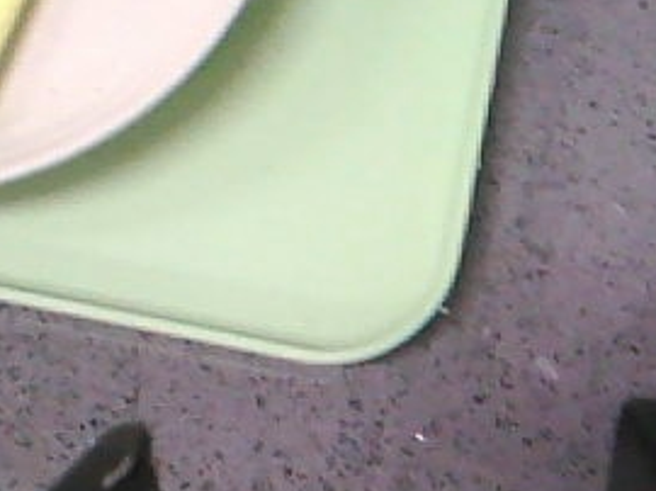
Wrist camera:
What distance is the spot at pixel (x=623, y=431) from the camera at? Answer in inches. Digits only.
4.4
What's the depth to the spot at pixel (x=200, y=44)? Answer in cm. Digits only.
31.9
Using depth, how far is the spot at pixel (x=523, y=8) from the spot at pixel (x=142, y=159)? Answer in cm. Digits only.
11.8
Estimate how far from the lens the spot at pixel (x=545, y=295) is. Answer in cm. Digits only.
31.6
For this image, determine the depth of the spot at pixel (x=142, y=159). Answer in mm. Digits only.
334
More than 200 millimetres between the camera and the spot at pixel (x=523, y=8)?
Yes
